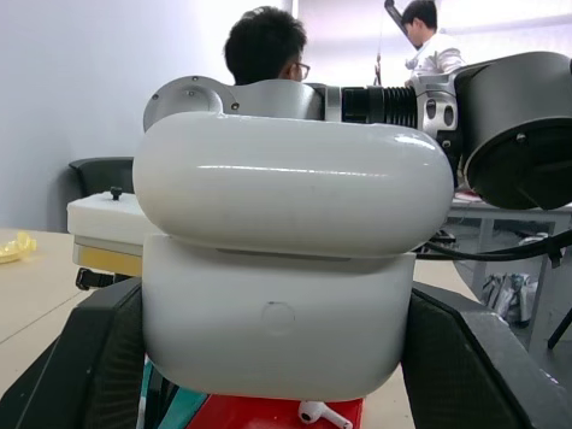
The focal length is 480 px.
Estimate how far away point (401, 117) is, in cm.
25.1
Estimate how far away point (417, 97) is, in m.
0.25
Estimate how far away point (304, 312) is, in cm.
8.3
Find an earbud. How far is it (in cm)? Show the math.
Position in the image: (310, 410)
Edge pixels: (299, 409), (348, 419)
Span in the image = √((348 - 299)² + (419 - 409)²) = 50 px
True span ≈ 3.3 cm
Distance = focal length × true span / span in the image = 480 × 3.3 / 50 = 31.7 cm
